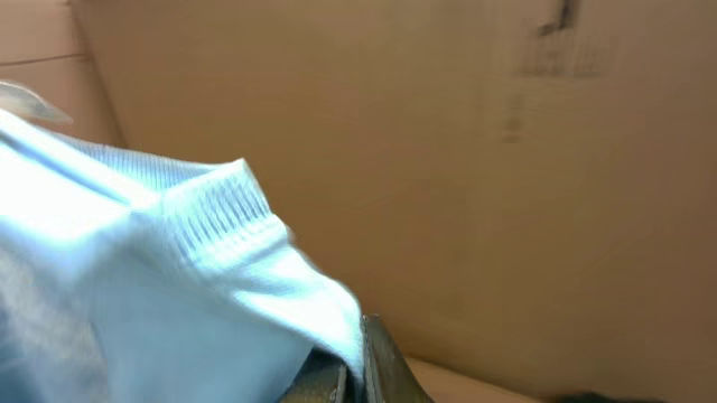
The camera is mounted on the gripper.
Work out whether the spot at 320,348 or the spot at 491,128 is the more distant one.
the spot at 491,128
Need to know if the spot at 491,235 is further from the camera than the spot at 668,137.
yes
Length of the straight line joining the spot at 491,128 and the spot at 668,137? Roughly is fine. Don't use digits.
twenty-two centimetres
Report the depth value at the spot at 500,284. Roughly is fine. Don't use digits.
sixty-seven centimetres
Tell me which of the spot at 376,203 and the spot at 468,27 sits nearer to the lens.
the spot at 468,27
